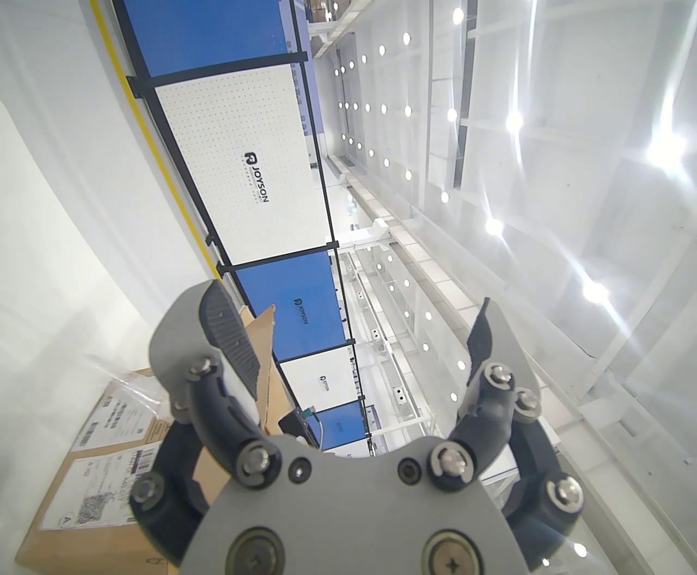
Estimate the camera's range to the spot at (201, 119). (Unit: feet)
6.0
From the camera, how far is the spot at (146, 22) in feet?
4.8
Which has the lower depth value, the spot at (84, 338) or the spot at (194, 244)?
spot at (84, 338)
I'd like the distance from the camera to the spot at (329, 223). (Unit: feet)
8.5
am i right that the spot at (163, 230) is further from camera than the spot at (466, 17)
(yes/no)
no
